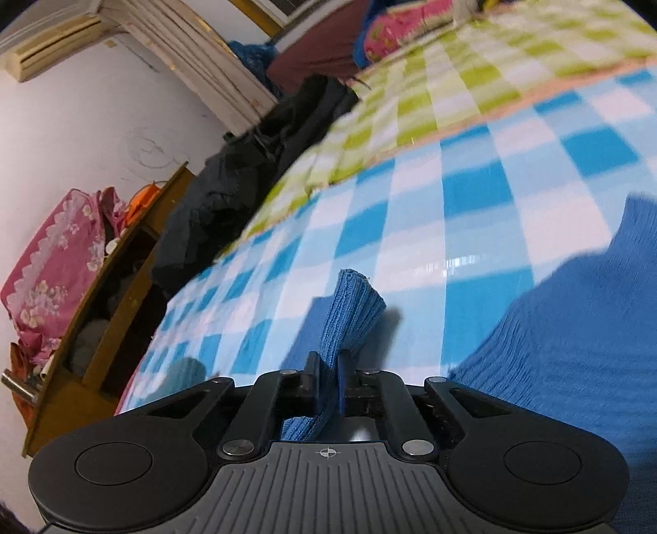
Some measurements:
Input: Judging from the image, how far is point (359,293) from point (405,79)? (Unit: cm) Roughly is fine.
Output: 57
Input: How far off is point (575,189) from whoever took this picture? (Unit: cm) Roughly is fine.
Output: 15
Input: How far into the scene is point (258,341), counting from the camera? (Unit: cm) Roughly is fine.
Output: 29
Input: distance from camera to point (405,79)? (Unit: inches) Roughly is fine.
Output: 20
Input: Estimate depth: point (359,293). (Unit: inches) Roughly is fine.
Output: 6
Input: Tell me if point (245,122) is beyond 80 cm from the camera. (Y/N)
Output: Y
